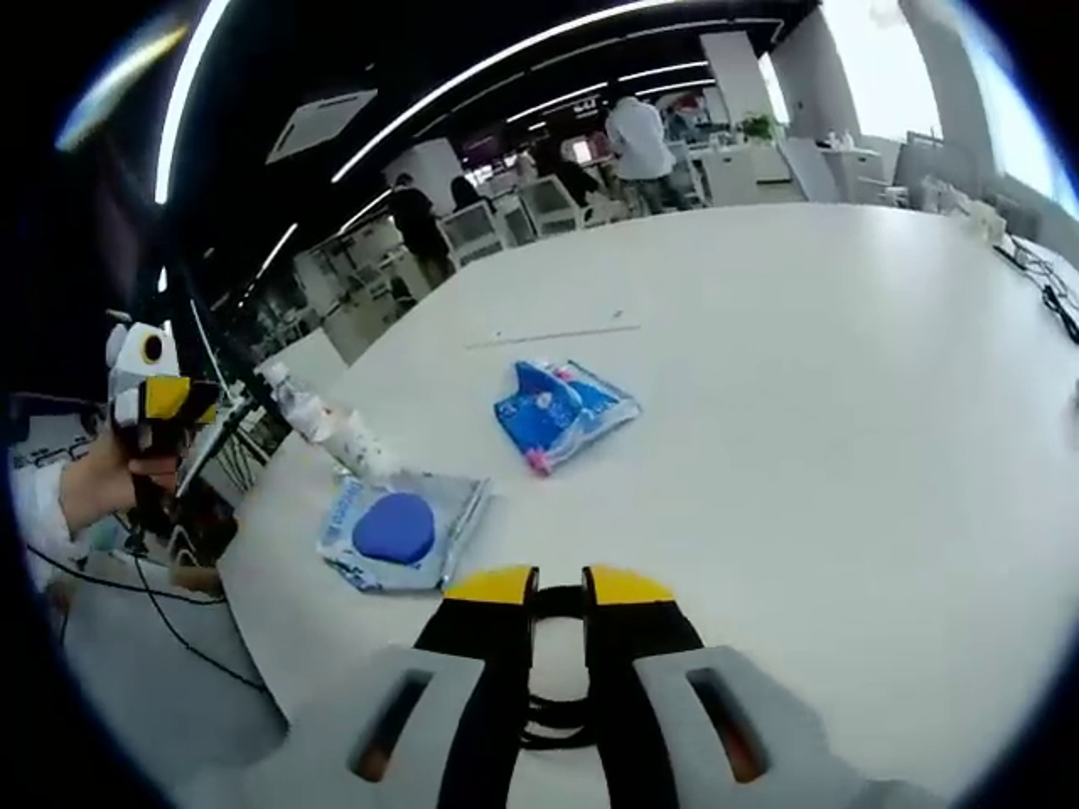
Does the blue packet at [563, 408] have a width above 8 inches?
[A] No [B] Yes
[A] No

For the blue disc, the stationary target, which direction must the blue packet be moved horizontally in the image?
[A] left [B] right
[A] left

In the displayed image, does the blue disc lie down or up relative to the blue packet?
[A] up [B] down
[B] down

